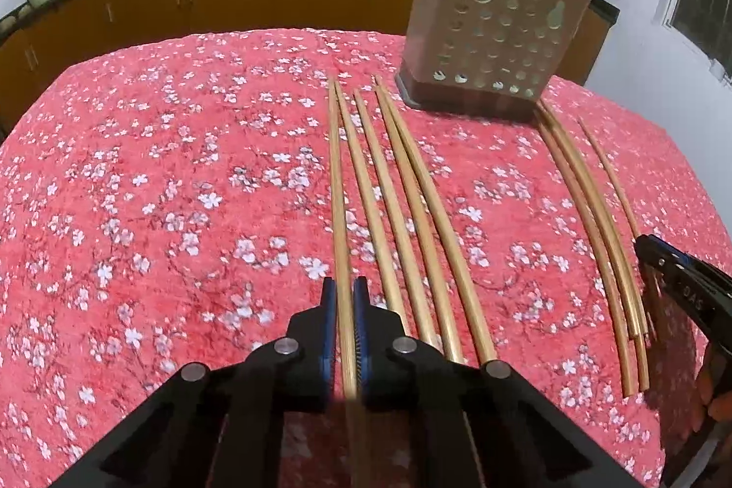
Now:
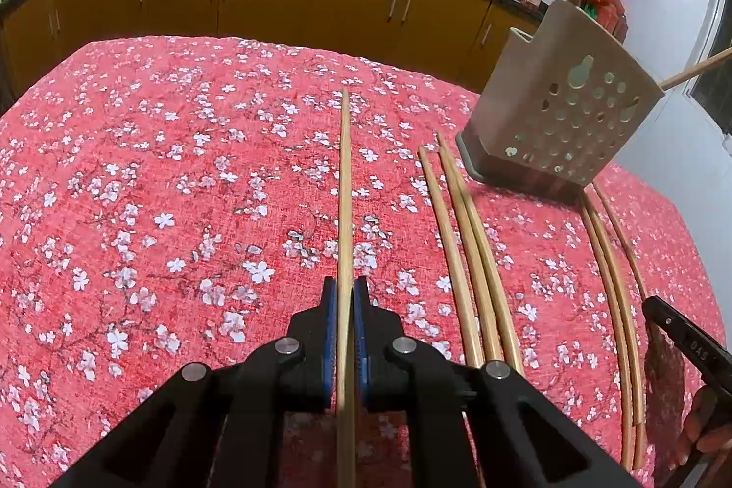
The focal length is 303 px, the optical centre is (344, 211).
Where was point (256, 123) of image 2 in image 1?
[211, 96]
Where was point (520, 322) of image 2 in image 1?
[461, 222]
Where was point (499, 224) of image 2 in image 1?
[436, 141]
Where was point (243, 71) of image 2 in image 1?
[201, 60]
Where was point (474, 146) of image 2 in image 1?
[407, 79]
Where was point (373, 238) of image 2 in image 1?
[306, 163]
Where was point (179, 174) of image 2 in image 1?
[150, 145]
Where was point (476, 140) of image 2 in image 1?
[407, 72]
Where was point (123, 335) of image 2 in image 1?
[109, 267]
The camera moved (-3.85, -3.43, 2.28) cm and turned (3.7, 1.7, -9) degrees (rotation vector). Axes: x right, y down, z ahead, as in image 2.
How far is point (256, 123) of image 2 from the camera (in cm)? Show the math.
Same point in image 1: (211, 96)
Lens distortion: too large to triangulate
Depth by eye ≈ 19.3 cm
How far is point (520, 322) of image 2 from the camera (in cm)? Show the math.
Same point in image 1: (461, 222)
Lens distortion: too large to triangulate
Depth by eye ≈ 13.8 cm
